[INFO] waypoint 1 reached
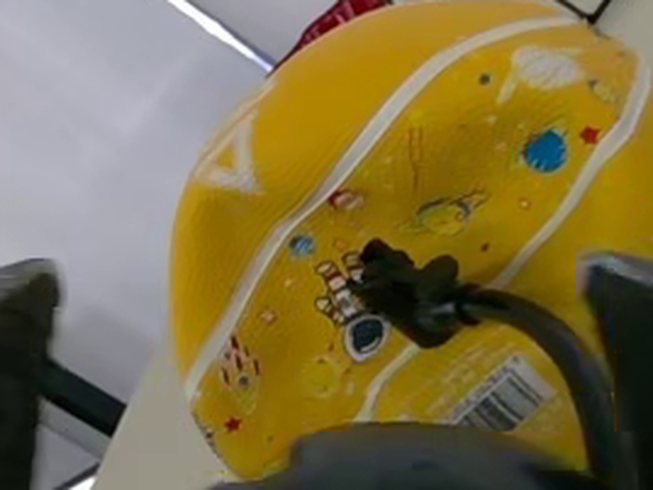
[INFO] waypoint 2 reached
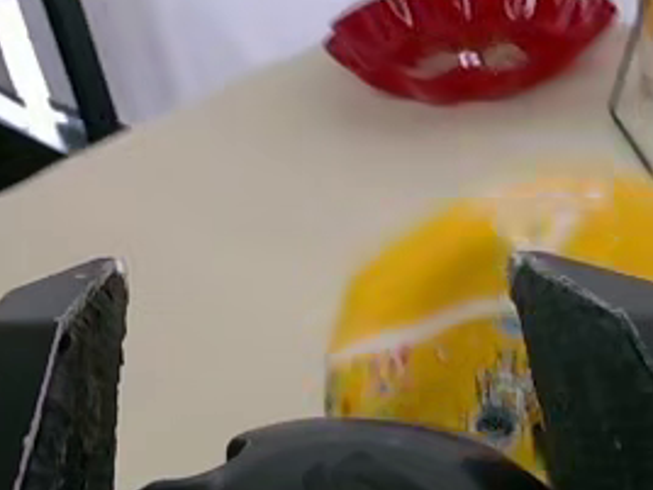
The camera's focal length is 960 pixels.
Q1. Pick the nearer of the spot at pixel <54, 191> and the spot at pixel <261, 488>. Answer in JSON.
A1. {"estimate": "spot at pixel <261, 488>"}

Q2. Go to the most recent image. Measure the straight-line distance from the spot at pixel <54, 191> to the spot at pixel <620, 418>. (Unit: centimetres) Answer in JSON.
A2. {"estimate_cm": 72}

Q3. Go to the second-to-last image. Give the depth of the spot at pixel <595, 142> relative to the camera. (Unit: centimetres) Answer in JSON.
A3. {"estimate_cm": 24}

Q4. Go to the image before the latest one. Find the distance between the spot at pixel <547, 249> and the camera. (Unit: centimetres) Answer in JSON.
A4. {"estimate_cm": 24}

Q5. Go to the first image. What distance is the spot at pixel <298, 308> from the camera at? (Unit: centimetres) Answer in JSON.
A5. {"estimate_cm": 28}

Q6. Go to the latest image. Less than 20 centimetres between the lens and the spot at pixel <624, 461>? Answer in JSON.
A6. {"estimate": true}

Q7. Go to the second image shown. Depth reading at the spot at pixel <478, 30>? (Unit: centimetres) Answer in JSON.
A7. {"estimate_cm": 85}

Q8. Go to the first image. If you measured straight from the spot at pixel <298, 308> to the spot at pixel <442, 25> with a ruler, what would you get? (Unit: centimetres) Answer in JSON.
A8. {"estimate_cm": 9}

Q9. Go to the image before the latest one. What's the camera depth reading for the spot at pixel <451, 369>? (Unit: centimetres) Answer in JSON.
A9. {"estimate_cm": 26}

